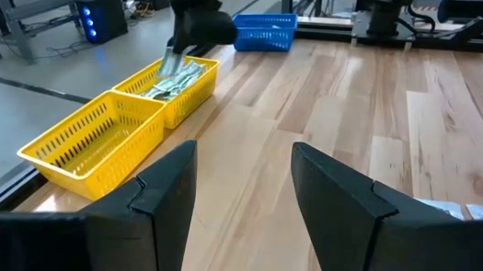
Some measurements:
Q: How far does the yellow bin at (191, 95) sit from the gripper fingertips in cm? Number only.
A: 36.3
